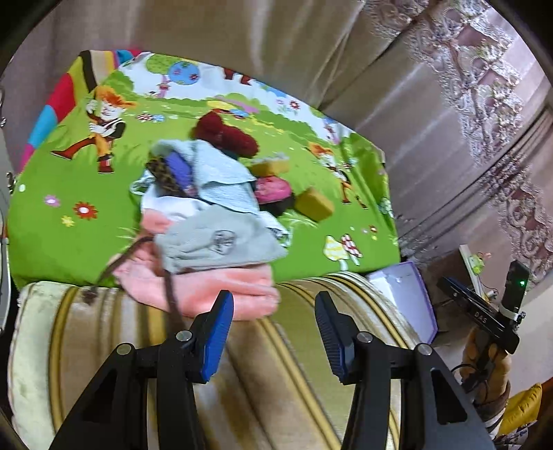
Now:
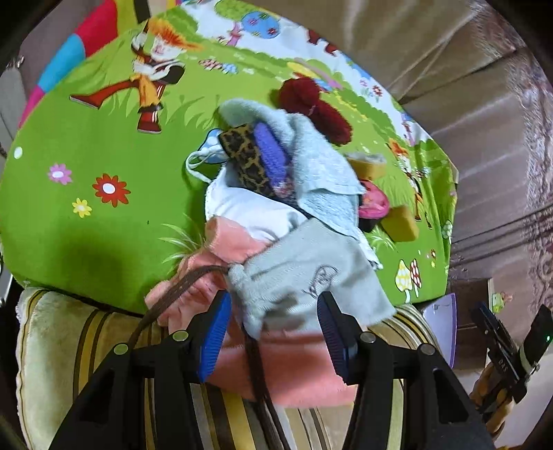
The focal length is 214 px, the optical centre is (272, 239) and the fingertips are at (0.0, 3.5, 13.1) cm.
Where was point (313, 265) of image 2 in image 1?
[212, 230]
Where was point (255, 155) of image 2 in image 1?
[167, 171]
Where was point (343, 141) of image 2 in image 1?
[251, 153]
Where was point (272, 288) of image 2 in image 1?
[181, 244]
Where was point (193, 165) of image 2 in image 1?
[135, 188]
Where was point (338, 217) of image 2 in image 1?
[234, 200]
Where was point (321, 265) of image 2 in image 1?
[219, 230]
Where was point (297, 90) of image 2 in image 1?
[204, 123]
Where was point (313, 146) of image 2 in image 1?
[205, 157]
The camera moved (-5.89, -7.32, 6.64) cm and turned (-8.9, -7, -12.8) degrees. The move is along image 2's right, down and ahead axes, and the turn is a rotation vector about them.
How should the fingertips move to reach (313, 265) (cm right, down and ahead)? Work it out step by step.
Match in image 1: (212, 230)
Lens distortion: small
Corrected for the turn = (212, 230) rotated by (8.9, 7, 12.8) degrees = (245, 187)
Disparity in y = 187 − 265 = -78 px
Pixels from centre = 187 − 239 = -52 px
Depth = (focal length × move down − pixels from centre × move ahead) / disparity = (214 × (-7.32) − (-52) × 6.64) / (-78) = (-1566.48 − (-345.28)) / (-78) = -1221.2 / (-78) = 15.7 cm
Right of the camera = (x − centre x) × depth / focal length = (313 − 272) × 15.7 / 214 = 3.0 cm
Down from the camera = (y − centre y) × depth / focal length = (265 − 239) × 15.7 / 214 = 1.9 cm
Offset = (right, down, depth) − fingertips = (3.0, 1.9, 15.7) − (0.0, 3.5, 13.1) = (3.0, -1.6, 2.6) cm
Is that point where the fingertips would close? no
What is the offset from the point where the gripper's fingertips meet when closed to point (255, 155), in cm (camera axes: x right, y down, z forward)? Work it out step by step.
Match in image 1: (167, 171)
Lens distortion: too large to triangulate
Depth ≈ 14.9 cm
Right of the camera ≈ -1.3 cm
Down from the camera ≈ -6.2 cm
Offset = (right, down, depth) − fingertips = (-1.3, -6.2, 14.9) − (0.0, 3.5, 13.1) = (-1.3, -9.7, 1.8) cm
Is that point where the fingertips would close? no
